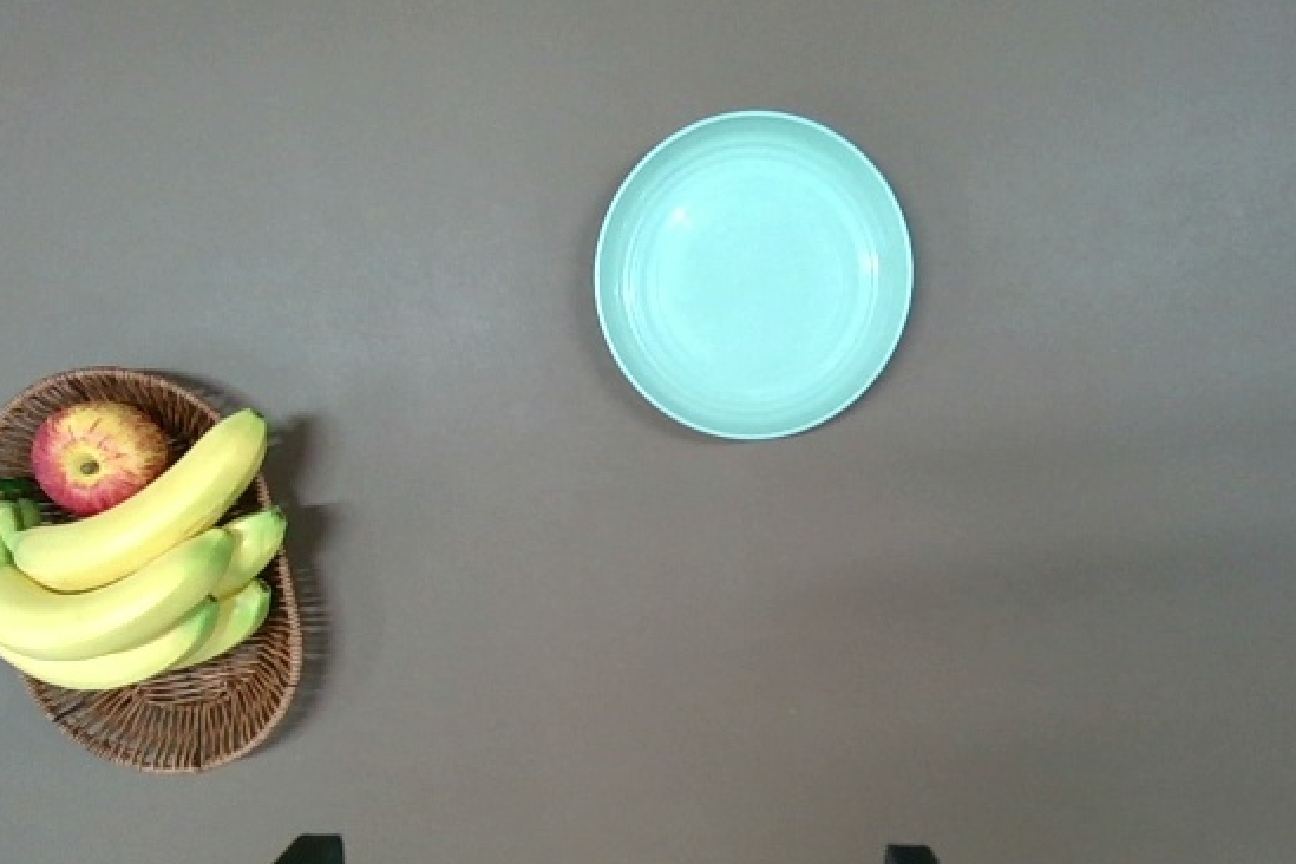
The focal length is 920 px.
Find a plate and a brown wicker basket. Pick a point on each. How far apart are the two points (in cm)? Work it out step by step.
Plate: at (751, 275), depth: about 58.8 cm
Brown wicker basket: at (190, 718), depth: about 64.7 cm
Offset across the image: about 49.3 cm
Depth offset = 64.7 - 58.8 = 5.9 cm
Total distance = sqrt(offset across the image^2 + depth offset^2) = sqrt(49.3^2 + 5.9^2) = 49.7 cm
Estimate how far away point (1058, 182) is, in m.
0.579
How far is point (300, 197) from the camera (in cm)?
58.8
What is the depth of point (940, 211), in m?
0.584
